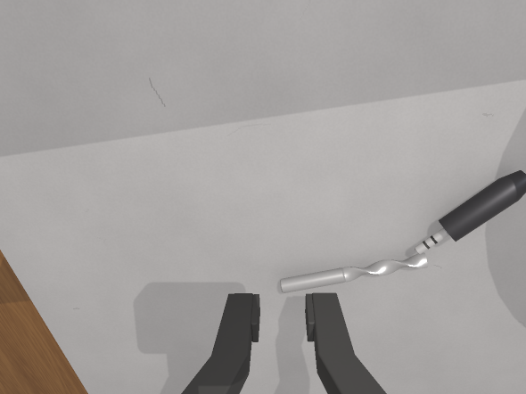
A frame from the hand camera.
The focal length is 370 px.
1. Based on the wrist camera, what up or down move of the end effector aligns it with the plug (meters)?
Up 0.033m
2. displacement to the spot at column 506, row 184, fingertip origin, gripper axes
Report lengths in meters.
Right 0.079m / up 0.042m / forward 0.014m
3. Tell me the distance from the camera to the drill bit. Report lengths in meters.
Around 0.155m
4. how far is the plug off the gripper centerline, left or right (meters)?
Right 0.071m
